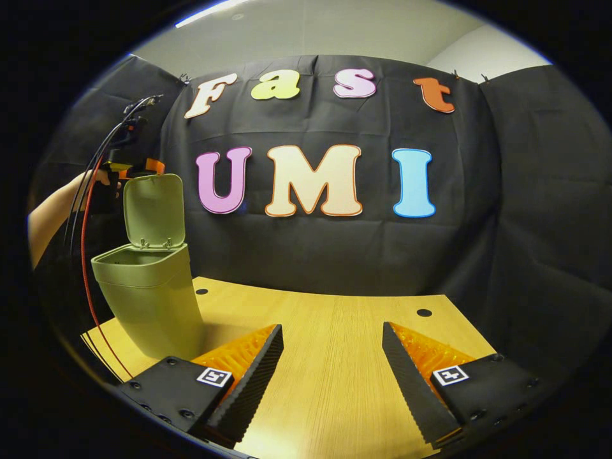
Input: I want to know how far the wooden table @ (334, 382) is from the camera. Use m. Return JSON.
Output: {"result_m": 0.320}
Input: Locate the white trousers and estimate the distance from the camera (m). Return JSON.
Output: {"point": null, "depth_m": null}
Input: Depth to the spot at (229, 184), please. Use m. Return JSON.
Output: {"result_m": 0.837}
